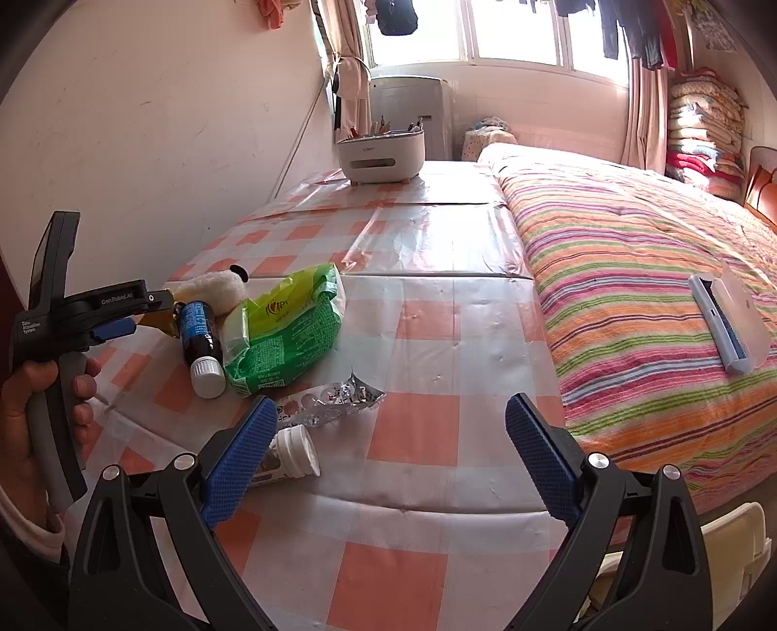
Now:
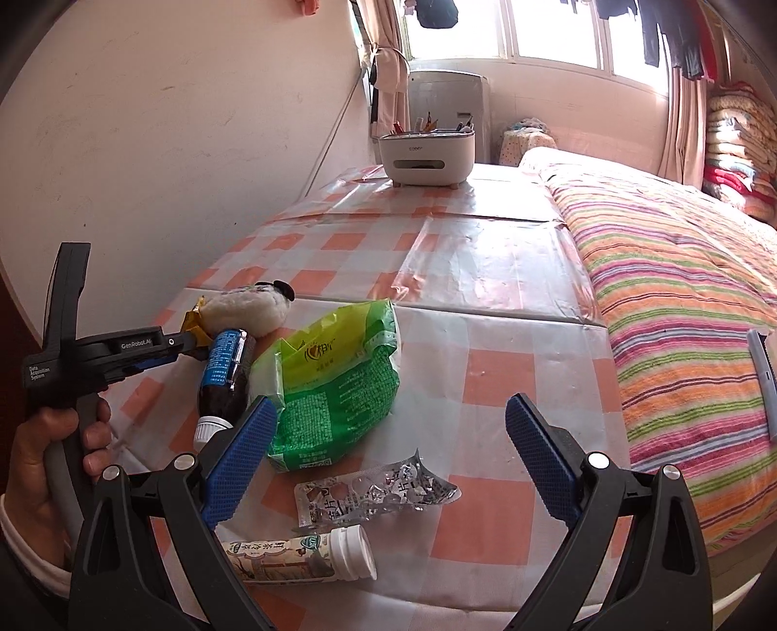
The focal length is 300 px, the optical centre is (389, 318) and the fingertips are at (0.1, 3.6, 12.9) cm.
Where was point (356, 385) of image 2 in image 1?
[305, 325]
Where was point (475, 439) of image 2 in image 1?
[405, 364]
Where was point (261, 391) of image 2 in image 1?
[230, 336]
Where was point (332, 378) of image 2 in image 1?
[287, 324]
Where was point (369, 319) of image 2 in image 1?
[316, 276]
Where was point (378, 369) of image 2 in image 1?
[321, 309]
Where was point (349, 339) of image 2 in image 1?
[301, 294]
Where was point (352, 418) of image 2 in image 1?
[301, 347]
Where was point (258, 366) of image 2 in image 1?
[229, 320]
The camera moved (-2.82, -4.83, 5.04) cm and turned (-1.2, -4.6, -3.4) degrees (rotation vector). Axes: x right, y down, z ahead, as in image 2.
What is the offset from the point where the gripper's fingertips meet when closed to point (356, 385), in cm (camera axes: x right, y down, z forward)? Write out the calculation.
Match in image 1: (305, 325)
Lens distortion: small
Without the rotation = (305, 325) rotated by (1.2, 4.6, 3.4) degrees = (330, 314)
Shift in y = 314 - 385 = -71 px
Pixels from centre = 314 - 318 = -4 px
Depth = (focal length · move down - pixels from centre · move ahead) / shift = (300 · (-4.83) - (-4) · 5.04) / (-71) = (-1449 - (-20.16)) / (-71) = -1428.84 / (-71) = 20.1 cm
Right of the camera = (x - centre x) · depth / focal length = (356 - 389) · 20.1 / 300 = -2.2 cm
Down from the camera = (y - centre y) · depth / focal length = (385 - 318) · 20.1 / 300 = 4.5 cm
From the fingertips = (right, down, depth) - fingertips = (-2.2, 4.5, 20.1) - (0.1, 3.6, 12.9) = (-2.3, 0.9, 7.2) cm
Would closing now pinch that exact spot? no
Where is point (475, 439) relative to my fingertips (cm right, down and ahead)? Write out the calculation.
Match in image 1: (405, 364)
Lens distortion: too large to triangulate
Depth by eye ≈ 18.3 cm
Right of the camera ≈ 5.7 cm
Down from the camera ≈ 8.0 cm
From the fingertips = (right, down, depth) - fingertips = (5.7, 8.0, 18.3) - (0.1, 3.6, 12.9) = (5.6, 4.4, 5.4) cm
Would closing now pinch that exact spot? no
